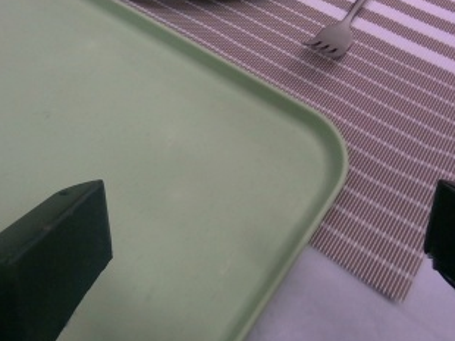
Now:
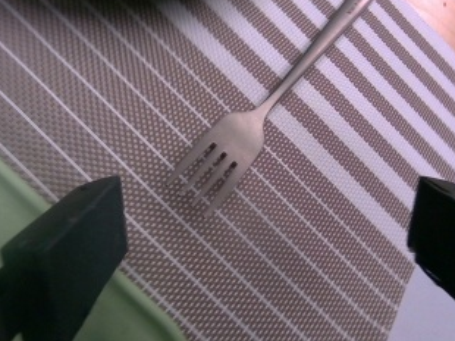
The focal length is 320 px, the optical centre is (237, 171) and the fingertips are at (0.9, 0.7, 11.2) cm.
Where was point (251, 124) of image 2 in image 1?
[341, 29]
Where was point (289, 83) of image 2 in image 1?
[359, 4]
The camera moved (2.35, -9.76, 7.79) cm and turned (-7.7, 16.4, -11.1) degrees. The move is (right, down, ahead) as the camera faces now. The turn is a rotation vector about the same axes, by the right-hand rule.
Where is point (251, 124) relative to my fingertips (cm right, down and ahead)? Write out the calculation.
In image 1: (341, 29)
Lens distortion: small
Corrected for the turn = (341, 29) rotated by (7.7, -16.4, 11.1) degrees = (279, 0)
Disparity in y = 0 - 124 = -124 px
Pixels from centre = 0 - 171 = -171 px
Depth = (focal length × move down - pixels from centre × move ahead) / disparity = (320 × (-9.76) - (-171) × 7.79) / (-124) = (-3123.2 - (-1332.09)) / (-124) = -1791.11 / (-124) = 14.4 cm
Right of the camera = (x - centre x) × depth / focal length = (251 - 237) × 14.4 / 320 = 0.6 cm
Down from the camera = (y - centre y) × depth / focal length = (124 - 171) × 14.4 / 320 = -2.1 cm
From the fingertips = (right, down, depth) - fingertips = (0.6, -2.1, 14.4) - (0.9, 0.7, 11.2) = (-0.3, -2.8, 3.2) cm
Between the fingers? no
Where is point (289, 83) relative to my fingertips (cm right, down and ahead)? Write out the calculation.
In image 1: (359, 4)
Lens distortion: small
Corrected for the turn = (359, 4) rotated by (7.7, -16.4, 11.1) degrees = (301, -20)
Disparity in y = -20 - 83 = -103 px
Pixels from centre = -20 - 171 = -191 px
Depth = (focal length × move down - pixels from centre × move ahead) / disparity = (320 × (-9.76) - (-191) × 7.79) / (-103) = (-3123.2 - (-1487.89)) / (-103) = -1635.31 / (-103) = 15.9 cm
Right of the camera = (x - centre x) × depth / focal length = (289 - 237) × 15.9 / 320 = 2.6 cm
Down from the camera = (y - centre y) × depth / focal length = (83 - 171) × 15.9 / 320 = -4.4 cm
From the fingertips = (right, down, depth) - fingertips = (2.6, -4.4, 15.9) - (0.9, 0.7, 11.2) = (1.7, -5.1, 4.7) cm
Between the fingers? no
